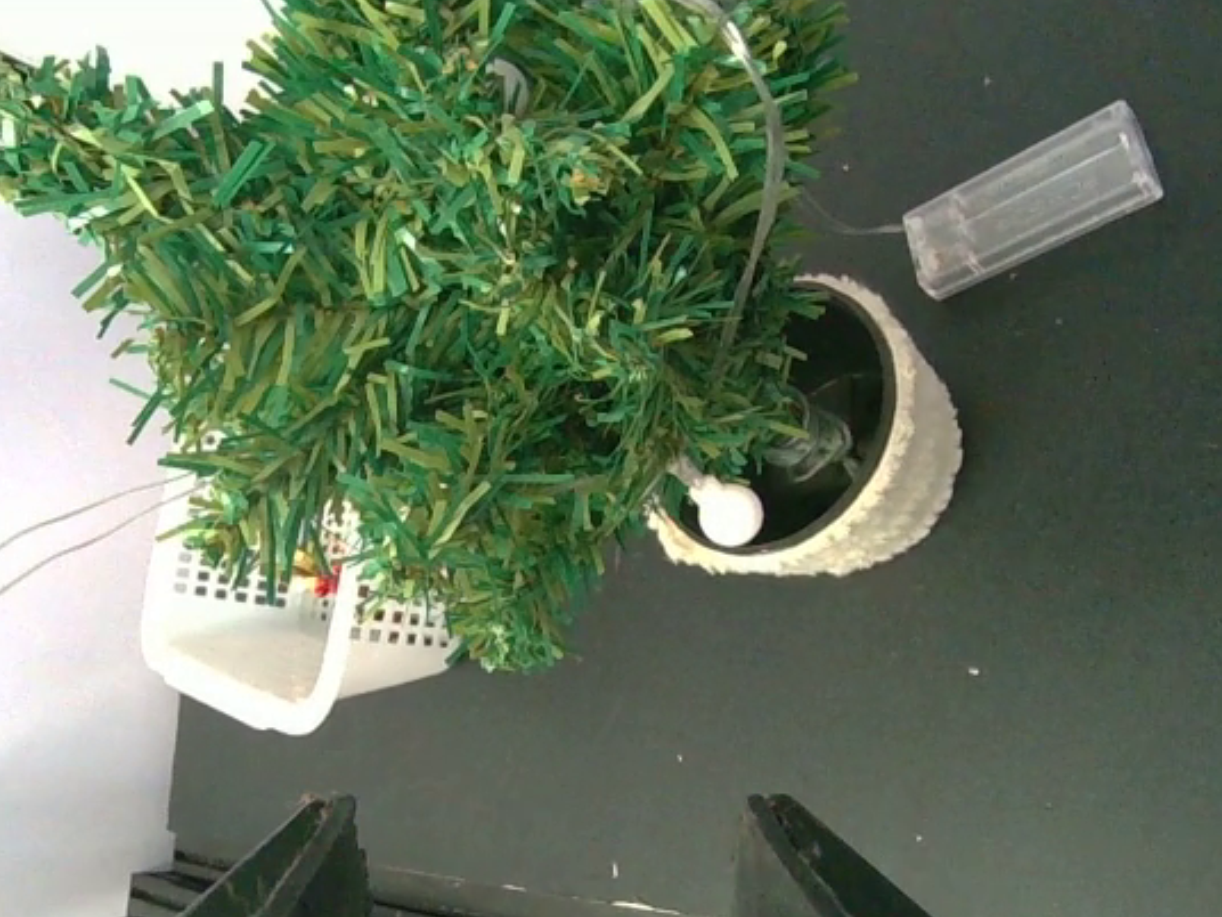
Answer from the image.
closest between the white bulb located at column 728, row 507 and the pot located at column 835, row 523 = white bulb
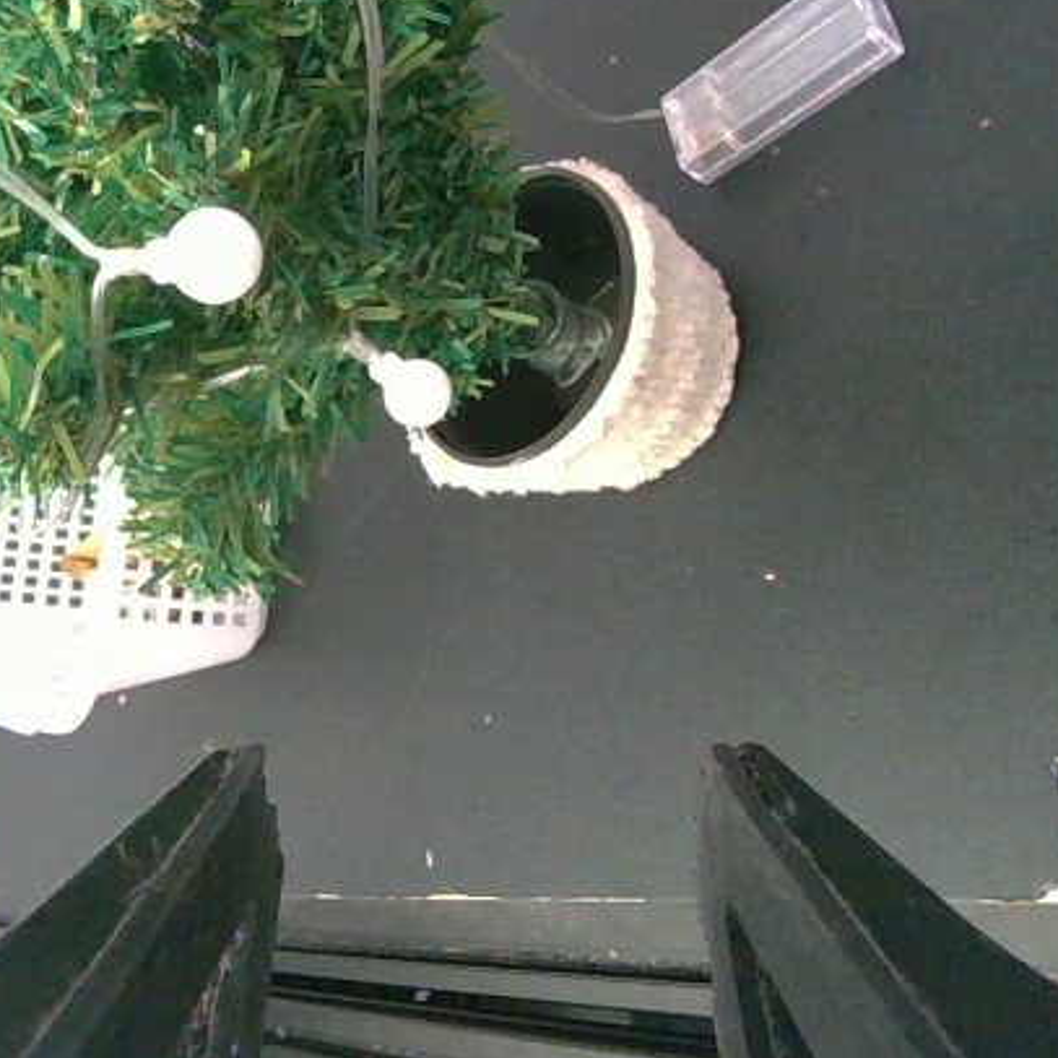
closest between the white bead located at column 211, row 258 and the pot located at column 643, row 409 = white bead
